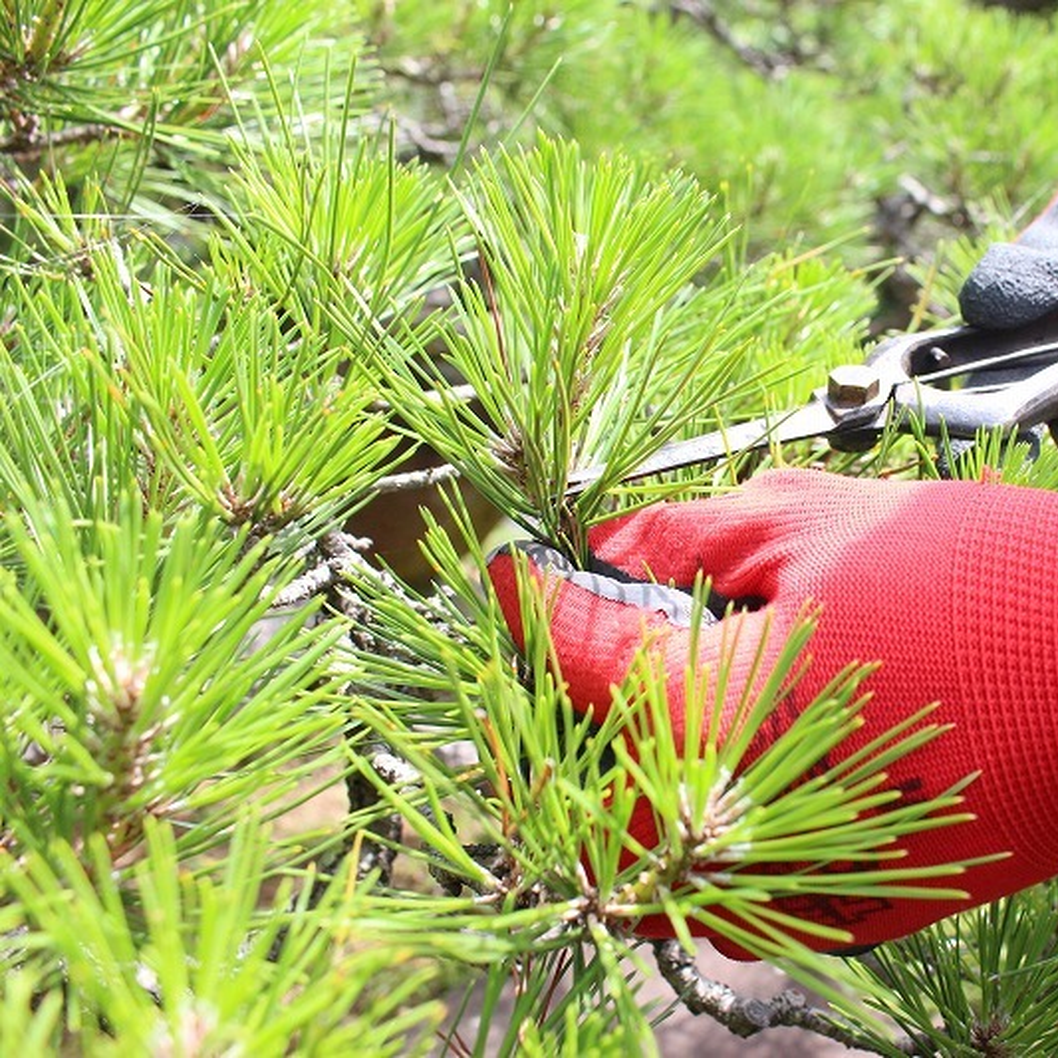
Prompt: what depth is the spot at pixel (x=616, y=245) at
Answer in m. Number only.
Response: 0.393

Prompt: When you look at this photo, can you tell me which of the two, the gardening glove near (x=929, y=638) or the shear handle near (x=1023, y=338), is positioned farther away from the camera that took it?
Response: shear handle

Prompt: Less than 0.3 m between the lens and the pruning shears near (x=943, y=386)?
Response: No

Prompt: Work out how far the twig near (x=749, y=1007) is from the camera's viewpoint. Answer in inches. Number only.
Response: 15.8

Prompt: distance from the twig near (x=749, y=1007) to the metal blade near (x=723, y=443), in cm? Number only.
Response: 13.6

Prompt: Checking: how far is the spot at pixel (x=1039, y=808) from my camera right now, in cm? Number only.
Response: 36.9

